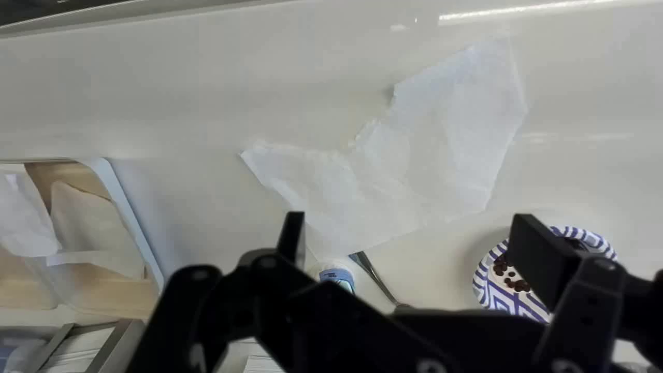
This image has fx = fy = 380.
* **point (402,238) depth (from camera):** 45 cm
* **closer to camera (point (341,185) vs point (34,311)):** Point (341,185)
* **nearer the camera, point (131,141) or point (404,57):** Point (404,57)
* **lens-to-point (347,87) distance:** 36 cm
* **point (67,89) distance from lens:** 39 cm
